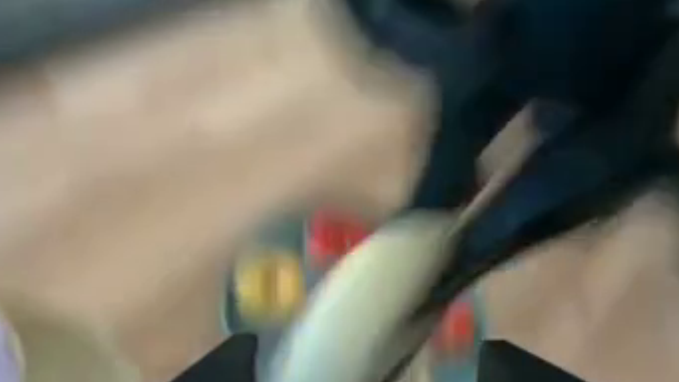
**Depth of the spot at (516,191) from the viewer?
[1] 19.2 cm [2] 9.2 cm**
1

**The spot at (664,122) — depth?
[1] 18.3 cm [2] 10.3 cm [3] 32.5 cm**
1

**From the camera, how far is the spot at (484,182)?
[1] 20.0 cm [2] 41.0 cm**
1

